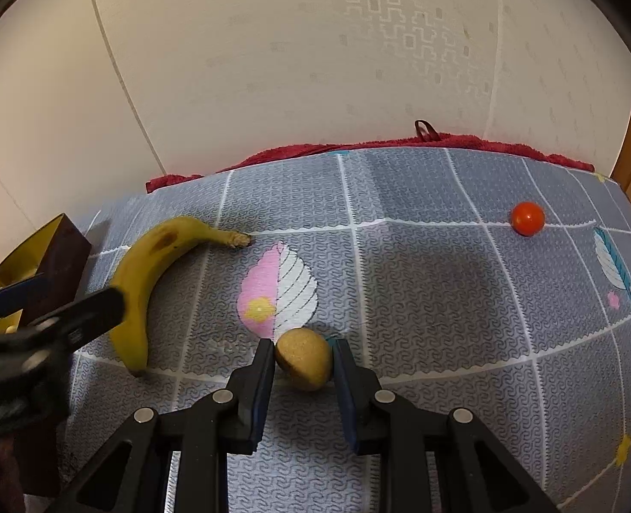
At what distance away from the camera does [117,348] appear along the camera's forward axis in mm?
116

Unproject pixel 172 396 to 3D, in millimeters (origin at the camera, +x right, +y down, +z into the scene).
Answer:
(-81, 78, 117)

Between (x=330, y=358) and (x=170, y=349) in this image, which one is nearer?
(x=330, y=358)

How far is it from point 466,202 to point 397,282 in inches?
4.09

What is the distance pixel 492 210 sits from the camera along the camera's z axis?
18.1 centimetres

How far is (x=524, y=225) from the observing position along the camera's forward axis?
0.498ft

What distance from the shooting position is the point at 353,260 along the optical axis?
0.163m

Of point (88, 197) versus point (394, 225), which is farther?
point (88, 197)

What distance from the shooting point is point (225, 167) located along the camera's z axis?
0.933ft

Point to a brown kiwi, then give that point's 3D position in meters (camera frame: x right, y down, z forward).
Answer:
[304,358], at (-0.004, 0.043, 0.105)

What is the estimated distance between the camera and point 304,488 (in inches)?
3.34

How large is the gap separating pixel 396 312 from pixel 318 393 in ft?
0.197

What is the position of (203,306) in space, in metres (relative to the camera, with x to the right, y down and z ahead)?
(-0.070, 0.031, 0.153)

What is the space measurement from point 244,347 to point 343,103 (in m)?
0.234

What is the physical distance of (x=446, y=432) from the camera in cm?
5.9

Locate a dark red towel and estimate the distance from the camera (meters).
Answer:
(443, 141), 0.234 meters

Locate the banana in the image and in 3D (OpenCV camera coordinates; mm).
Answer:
(150,276), at (-112, 12, 153)

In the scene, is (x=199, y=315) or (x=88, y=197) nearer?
(x=199, y=315)

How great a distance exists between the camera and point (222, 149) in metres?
0.266

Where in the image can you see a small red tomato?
(528, 218)

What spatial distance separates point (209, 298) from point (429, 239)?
150mm
